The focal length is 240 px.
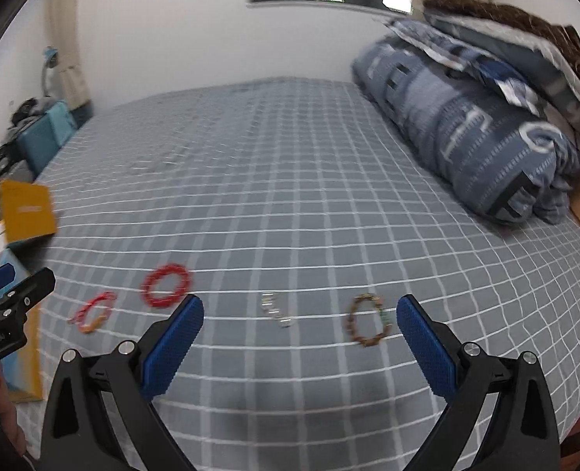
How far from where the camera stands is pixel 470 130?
32.5 centimetres

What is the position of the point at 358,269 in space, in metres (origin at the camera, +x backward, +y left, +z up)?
(-0.315, -0.093, -0.047)

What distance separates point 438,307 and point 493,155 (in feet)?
0.935

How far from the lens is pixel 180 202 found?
17.31 inches

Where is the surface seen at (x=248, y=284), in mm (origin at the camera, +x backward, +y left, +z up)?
(-306, 54, -64)

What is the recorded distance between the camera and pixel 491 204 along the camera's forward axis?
0.325 metres

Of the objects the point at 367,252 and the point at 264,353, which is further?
the point at 367,252

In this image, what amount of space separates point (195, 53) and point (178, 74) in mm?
133

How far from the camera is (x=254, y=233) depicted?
37.3cm

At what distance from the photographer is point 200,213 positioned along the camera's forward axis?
1.361ft

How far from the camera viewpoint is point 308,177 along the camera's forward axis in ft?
1.611

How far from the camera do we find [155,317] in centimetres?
26.6

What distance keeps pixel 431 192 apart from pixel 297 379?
453 mm

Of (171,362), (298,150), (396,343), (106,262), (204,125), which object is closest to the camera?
(171,362)

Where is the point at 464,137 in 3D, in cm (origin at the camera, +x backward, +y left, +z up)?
(-34.0, -33.2, 18.8)

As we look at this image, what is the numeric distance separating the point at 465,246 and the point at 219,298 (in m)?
0.391

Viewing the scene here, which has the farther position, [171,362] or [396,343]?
[396,343]

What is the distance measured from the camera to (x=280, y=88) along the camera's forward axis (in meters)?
0.839

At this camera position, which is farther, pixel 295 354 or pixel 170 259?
pixel 170 259

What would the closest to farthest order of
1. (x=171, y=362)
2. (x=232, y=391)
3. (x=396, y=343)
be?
(x=171, y=362)
(x=232, y=391)
(x=396, y=343)

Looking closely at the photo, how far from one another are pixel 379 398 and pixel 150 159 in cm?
73.6

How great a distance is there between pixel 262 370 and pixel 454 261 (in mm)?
309

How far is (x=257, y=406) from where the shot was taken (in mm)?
200
